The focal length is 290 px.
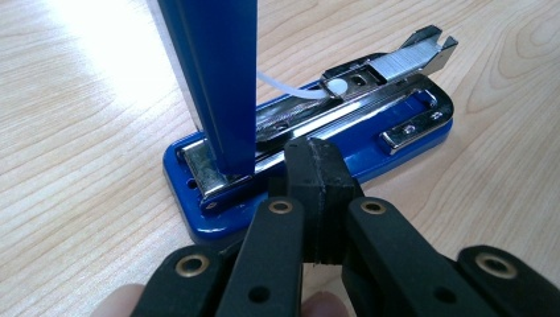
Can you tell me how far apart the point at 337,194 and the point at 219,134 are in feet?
0.119

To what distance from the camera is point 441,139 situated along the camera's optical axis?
0.448 feet

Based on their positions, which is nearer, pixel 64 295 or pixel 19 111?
pixel 64 295

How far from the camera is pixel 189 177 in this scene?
110mm

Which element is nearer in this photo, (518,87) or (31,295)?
(31,295)

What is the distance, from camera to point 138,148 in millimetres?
131

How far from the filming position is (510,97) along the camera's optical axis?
16.3cm

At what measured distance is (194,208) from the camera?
0.104 metres

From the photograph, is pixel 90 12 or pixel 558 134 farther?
pixel 90 12

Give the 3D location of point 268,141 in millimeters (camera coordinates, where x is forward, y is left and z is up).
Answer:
(98, 4, 6)

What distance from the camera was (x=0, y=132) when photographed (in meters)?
0.133

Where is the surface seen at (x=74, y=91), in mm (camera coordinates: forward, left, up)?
(150, 108, 35)

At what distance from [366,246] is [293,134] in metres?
0.053

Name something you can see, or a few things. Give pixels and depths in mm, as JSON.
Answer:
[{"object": "metal staple track", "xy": [363, 103], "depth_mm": 119}]

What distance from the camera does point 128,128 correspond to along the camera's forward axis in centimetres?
13.7

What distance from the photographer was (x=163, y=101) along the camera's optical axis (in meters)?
0.149

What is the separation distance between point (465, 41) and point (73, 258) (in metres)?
0.249

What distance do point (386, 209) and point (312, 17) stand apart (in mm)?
171
